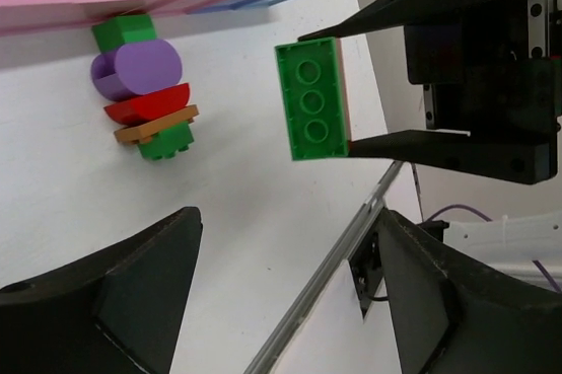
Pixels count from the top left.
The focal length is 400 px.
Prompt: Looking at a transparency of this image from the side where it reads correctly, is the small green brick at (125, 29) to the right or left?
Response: left

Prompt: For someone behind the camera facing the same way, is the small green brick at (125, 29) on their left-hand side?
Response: yes

